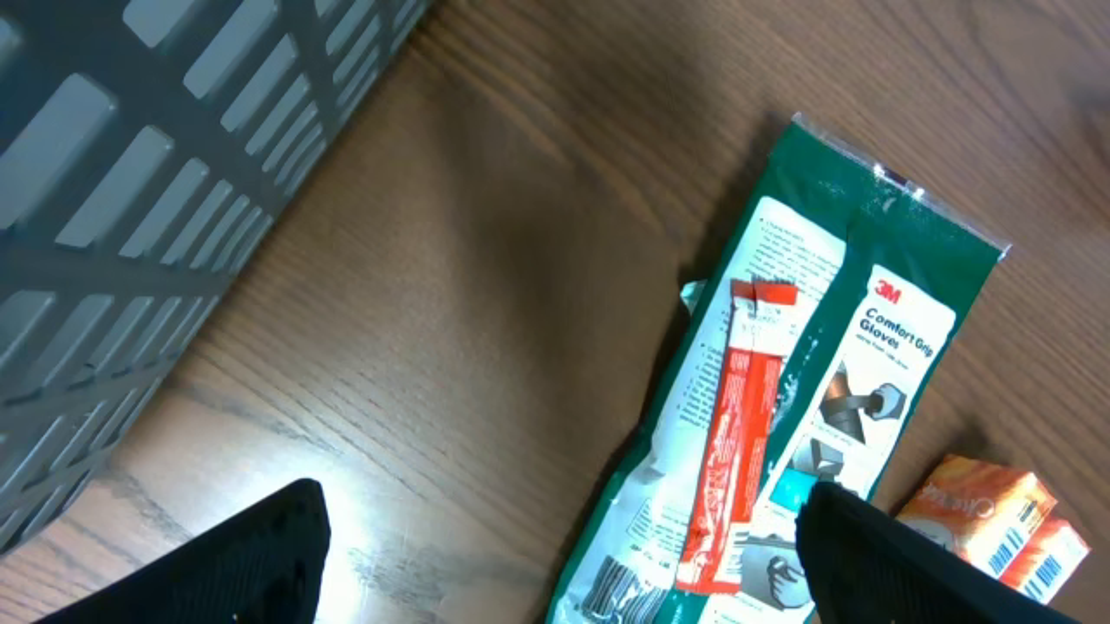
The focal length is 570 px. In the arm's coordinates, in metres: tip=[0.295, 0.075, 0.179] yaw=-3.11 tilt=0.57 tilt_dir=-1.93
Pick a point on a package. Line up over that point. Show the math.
Package: at (845, 234)
Going straight down, the gripper lands at: (465, 405)
Offset right in the picture ≈ 0.178 m
Offset up in the picture ≈ 0.086 m
Picture right, in the arm's axes = (cos(yaw), sin(yaw)) = (cos(-3.11), sin(-3.11)) = (-1.000, -0.032)
Picture up, in the arm's axes = (-sin(yaw), cos(yaw)) = (0.032, -1.000)
Move = offset right × picture right + offset up × picture up = 0.178 × (-1.000, -0.032) + 0.086 × (0.032, -1.000) = (-0.175, -0.092) m
Goal = tip + move = (0.295, 0.075) + (-0.175, -0.092) = (0.120, -0.017) m
Length of the move = √((-0.175)² + (-0.092)²) = 0.198 m
Lined up before the move (within 0.02 m)? 0.198 ≥ 0.02, so no
